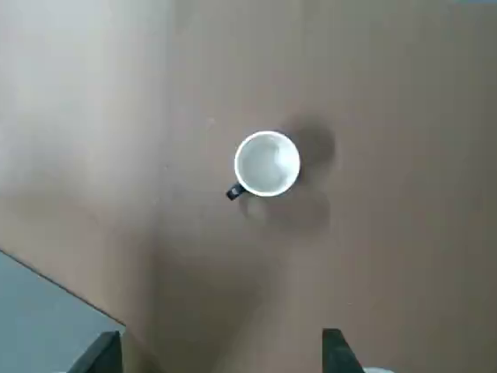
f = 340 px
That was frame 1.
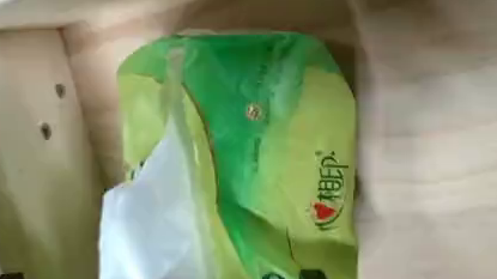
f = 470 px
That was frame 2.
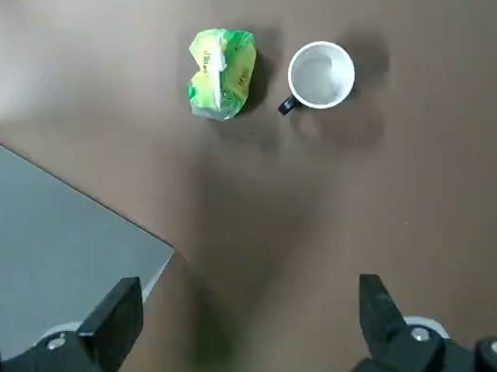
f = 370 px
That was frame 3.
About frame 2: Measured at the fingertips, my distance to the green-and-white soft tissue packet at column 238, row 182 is 1.6 in.
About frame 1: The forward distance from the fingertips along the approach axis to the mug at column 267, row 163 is 17.2 in.
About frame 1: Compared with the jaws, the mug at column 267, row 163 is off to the right.
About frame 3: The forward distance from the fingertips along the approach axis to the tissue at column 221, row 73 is 15.6 in.
